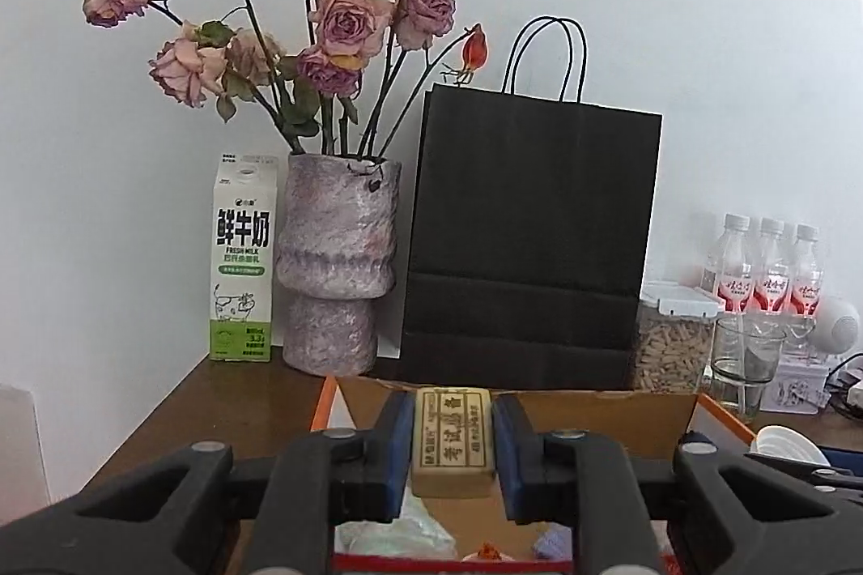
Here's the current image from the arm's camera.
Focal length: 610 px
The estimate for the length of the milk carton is 23.6 cm.
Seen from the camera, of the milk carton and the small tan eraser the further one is the milk carton.
